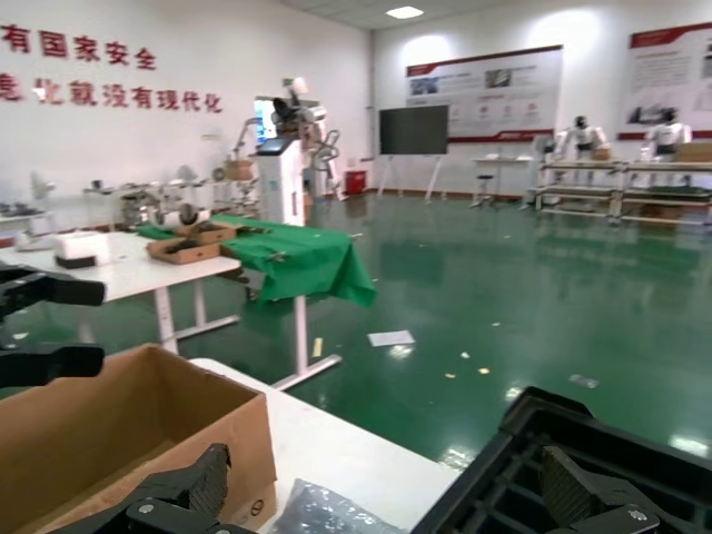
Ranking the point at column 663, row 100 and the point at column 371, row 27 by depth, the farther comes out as the point at column 371, row 27.
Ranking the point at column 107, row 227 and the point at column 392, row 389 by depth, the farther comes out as the point at column 107, row 227.
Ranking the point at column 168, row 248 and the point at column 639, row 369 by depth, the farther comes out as the point at column 639, row 369.
